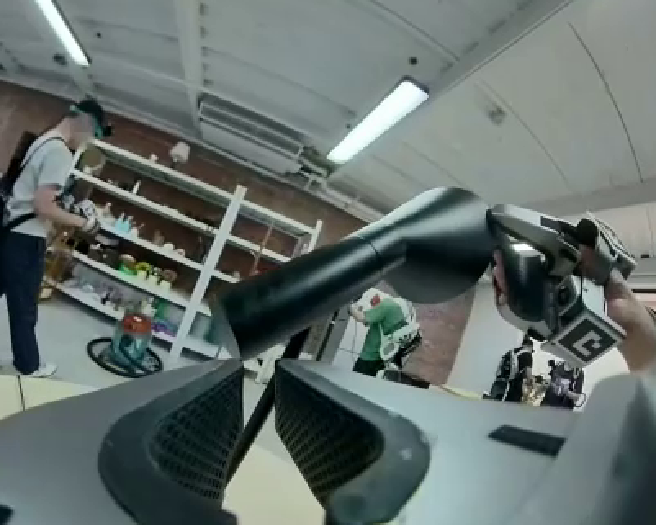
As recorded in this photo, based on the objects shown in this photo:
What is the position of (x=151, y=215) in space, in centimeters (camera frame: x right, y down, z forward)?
(-212.1, -57.0, 243.2)

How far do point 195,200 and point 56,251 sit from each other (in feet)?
5.715

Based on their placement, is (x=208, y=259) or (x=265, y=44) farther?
(x=208, y=259)

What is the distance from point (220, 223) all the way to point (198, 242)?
47.4cm

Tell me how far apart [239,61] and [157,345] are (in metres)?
2.953

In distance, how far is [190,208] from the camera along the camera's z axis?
8.815 ft

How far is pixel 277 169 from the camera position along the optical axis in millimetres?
3058

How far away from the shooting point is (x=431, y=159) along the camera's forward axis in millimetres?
2461

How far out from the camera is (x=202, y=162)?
109.86 inches

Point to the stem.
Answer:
(252,424)

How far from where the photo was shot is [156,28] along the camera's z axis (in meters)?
1.265

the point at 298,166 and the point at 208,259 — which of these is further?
the point at 298,166

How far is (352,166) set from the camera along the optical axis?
2.715m

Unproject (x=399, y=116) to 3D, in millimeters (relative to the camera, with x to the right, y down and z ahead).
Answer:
(536, -973, 1563)

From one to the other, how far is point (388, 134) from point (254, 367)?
2666mm

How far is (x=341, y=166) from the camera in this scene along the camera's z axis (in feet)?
9.263

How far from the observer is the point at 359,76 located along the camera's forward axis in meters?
1.673

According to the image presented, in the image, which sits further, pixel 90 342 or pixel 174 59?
pixel 174 59
